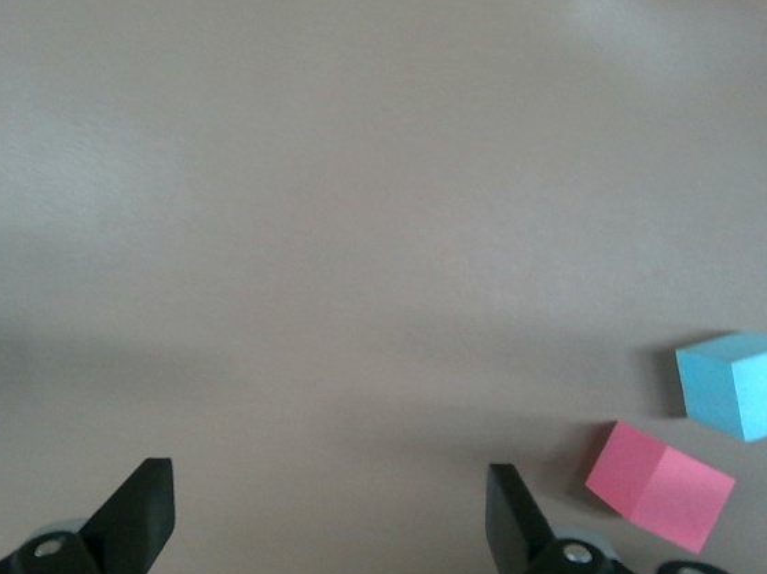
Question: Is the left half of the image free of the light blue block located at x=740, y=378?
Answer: yes

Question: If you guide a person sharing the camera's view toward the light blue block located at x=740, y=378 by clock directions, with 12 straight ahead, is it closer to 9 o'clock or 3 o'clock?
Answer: 3 o'clock

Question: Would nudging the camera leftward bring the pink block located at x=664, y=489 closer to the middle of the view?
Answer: no

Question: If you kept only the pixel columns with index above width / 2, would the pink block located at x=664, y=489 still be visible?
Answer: yes

